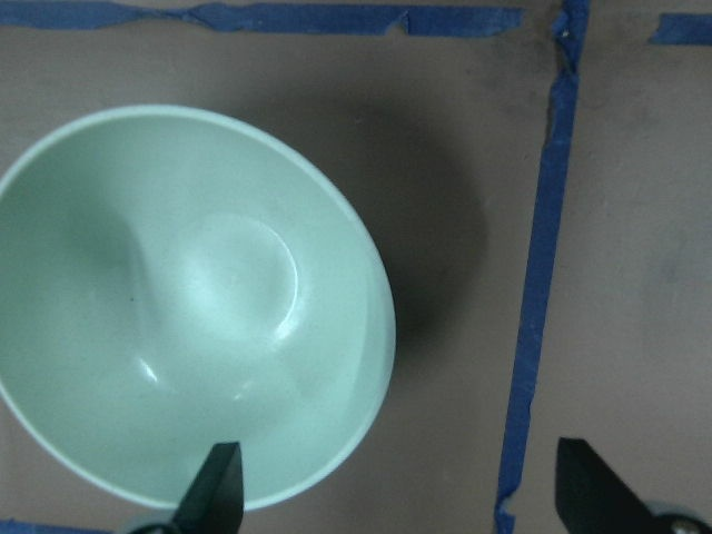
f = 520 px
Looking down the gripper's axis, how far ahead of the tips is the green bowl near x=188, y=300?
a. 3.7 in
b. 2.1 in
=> b. 2.1 in
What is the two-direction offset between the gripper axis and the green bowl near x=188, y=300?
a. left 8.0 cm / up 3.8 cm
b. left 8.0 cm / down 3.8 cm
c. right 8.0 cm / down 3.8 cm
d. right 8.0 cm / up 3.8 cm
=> a. left 8.0 cm / up 3.8 cm
